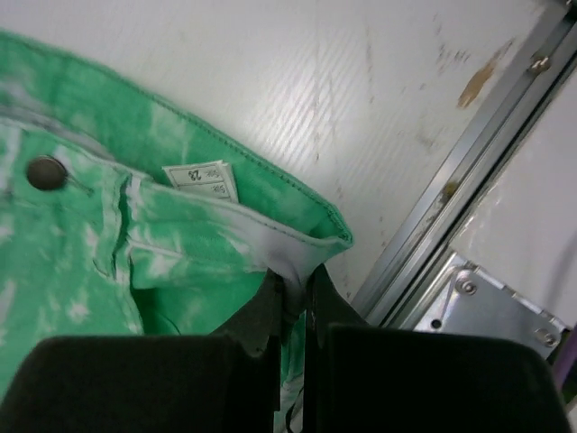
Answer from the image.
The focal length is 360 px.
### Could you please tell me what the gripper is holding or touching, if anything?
The gripper is pinching the edge of a green and white garment.

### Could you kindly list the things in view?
In view are a green garment with a button and a white tag, a black gripper, a scuffed white surface, a metal rail and a metal bracket with screws.

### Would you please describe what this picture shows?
A dark gripper pinches the waistband of a green garment with pale patches, above a scuffed white surface bordered by a metal rail.

### What distance is the size tag at (200, 180) from the camera at? Reply in plain English.
Around 19.4 cm.

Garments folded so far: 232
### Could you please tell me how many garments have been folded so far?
So far, 232 garments have been folded.

